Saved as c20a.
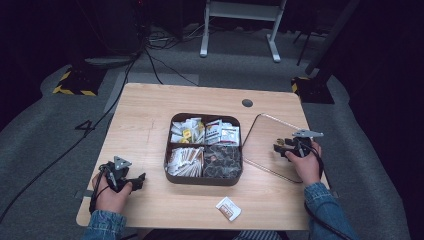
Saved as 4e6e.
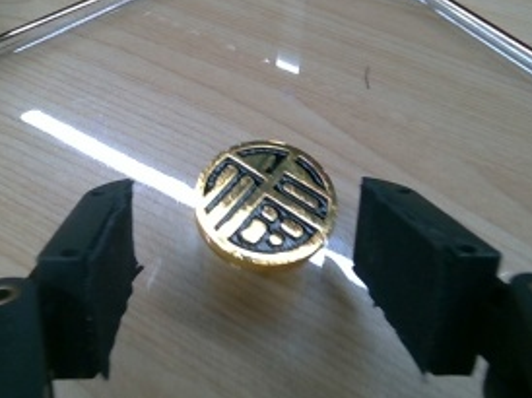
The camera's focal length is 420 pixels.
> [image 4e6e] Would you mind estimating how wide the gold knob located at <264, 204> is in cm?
around 2.8 cm
